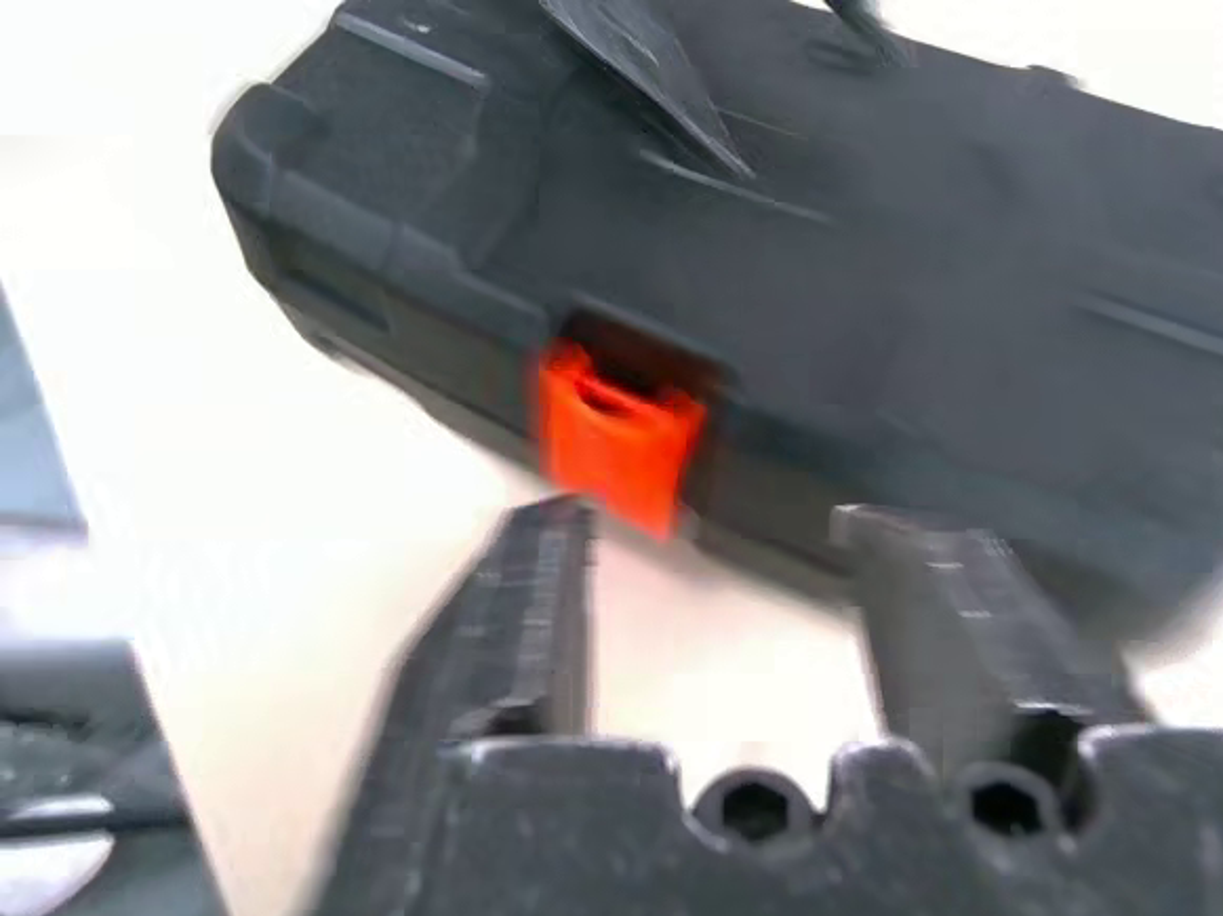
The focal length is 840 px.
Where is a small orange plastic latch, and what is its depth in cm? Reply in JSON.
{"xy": [615, 443], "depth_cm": 14.6}
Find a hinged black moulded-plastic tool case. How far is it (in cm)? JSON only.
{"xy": [750, 264], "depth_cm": 13.3}
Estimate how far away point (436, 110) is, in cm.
16.0
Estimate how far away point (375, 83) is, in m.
0.163
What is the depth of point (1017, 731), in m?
0.067
